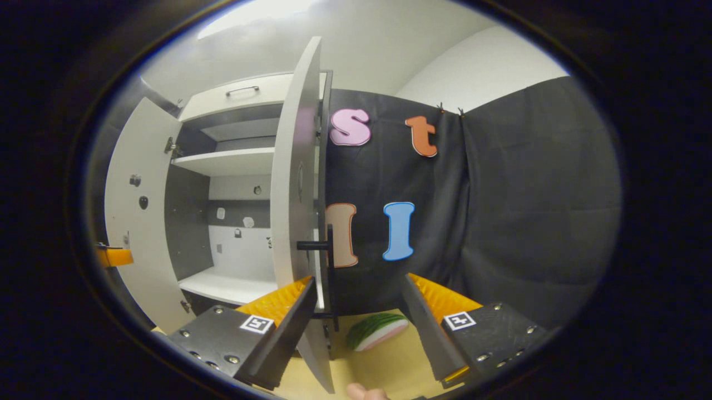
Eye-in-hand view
What is the distance between the camera and pixel <424, 316>?
Options: 0.025 metres | 0.045 metres | 0.084 metres
0.084 metres
For this image, determine the depth of pixel <403, 185>.
Options: 0.804 metres | 1.436 metres
0.804 metres
So how far is pixel <418, 150> from pixel <403, 185>?
Options: 0.141 metres | 0.220 metres
0.220 metres
